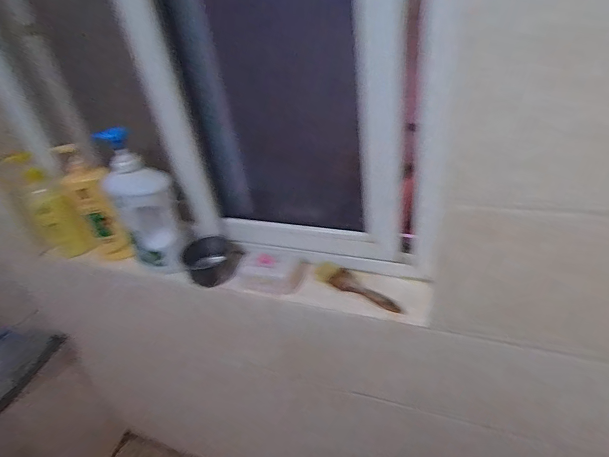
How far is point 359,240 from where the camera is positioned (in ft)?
2.30

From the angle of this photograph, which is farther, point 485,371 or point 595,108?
point 485,371

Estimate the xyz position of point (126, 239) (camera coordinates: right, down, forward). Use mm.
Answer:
(-413, 26, 869)

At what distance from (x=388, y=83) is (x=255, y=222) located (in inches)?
15.60

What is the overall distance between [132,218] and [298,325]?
40.9 centimetres

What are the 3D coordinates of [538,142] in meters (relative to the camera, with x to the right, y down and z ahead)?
(0.243, -0.089, 0.390)

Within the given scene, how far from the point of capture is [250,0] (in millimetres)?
721

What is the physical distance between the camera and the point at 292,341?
77.1 centimetres

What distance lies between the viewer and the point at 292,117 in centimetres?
81.3

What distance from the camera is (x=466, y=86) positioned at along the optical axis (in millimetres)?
402

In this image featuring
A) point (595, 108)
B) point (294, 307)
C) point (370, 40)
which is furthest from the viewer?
point (294, 307)

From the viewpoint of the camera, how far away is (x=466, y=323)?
58.1 centimetres

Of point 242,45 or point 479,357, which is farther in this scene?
point 242,45

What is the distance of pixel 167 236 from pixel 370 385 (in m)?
0.52

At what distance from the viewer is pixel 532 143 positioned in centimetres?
39.0

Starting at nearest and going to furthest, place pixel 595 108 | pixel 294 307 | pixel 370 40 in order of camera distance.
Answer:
pixel 595 108
pixel 370 40
pixel 294 307

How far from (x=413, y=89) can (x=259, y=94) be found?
342 millimetres

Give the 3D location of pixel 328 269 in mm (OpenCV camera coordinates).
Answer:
(45, 78, 707)

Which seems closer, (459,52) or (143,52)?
(459,52)

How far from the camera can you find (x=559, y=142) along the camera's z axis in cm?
38.6

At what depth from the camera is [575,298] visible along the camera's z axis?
0.50 metres

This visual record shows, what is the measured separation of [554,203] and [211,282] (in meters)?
0.59

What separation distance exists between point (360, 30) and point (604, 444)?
73.0 cm
